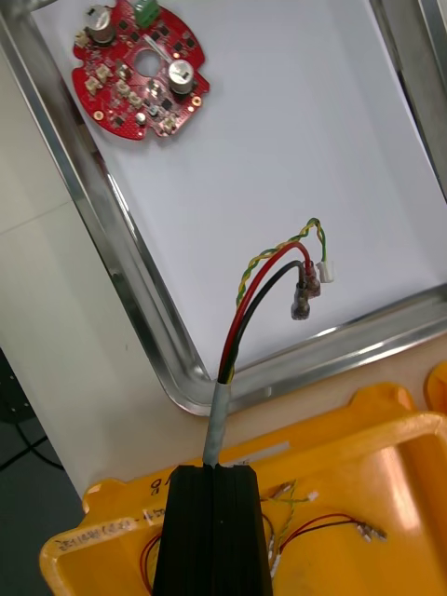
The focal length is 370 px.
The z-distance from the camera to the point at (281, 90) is 255 mm.
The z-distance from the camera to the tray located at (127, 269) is 263 mm.
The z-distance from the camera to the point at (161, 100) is 253 mm.
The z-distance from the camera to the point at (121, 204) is 275 mm.
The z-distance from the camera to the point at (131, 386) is 308 mm.
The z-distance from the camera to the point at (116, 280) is 258 mm.
